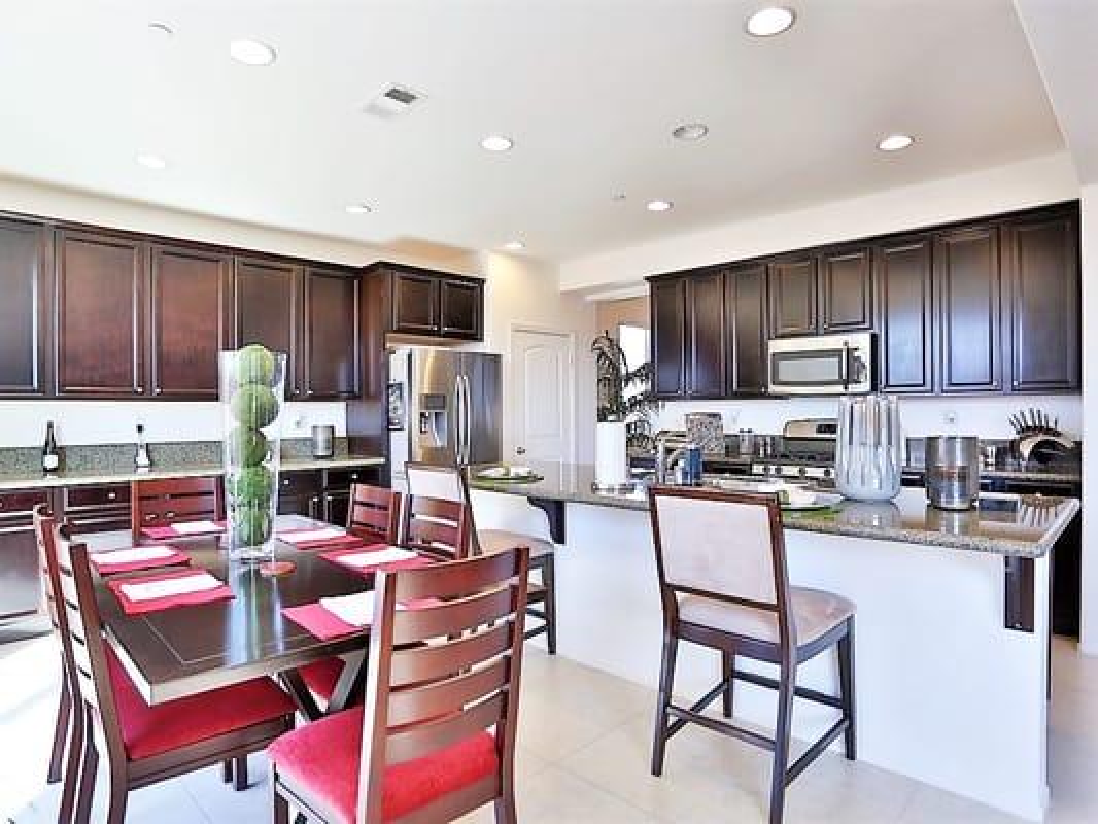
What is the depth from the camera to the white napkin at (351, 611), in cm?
165.3
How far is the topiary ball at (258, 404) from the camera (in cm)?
210.0
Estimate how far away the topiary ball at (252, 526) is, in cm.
217.6
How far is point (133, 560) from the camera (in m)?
2.13
